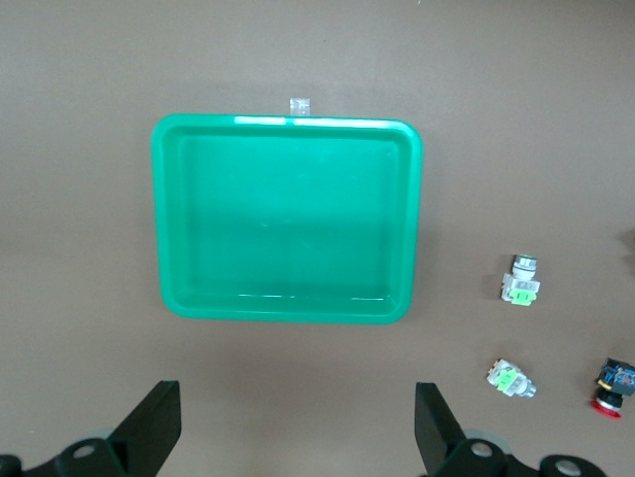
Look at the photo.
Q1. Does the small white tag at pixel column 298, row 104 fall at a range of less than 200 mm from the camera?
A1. No

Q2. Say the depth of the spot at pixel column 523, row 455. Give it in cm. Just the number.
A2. 61.0

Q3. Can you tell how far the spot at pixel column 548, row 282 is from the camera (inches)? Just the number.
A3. 21.5

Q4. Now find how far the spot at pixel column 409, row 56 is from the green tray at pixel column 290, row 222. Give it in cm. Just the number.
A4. 25.6

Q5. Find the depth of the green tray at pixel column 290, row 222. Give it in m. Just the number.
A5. 0.537

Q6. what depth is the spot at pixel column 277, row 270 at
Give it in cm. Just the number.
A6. 55.3

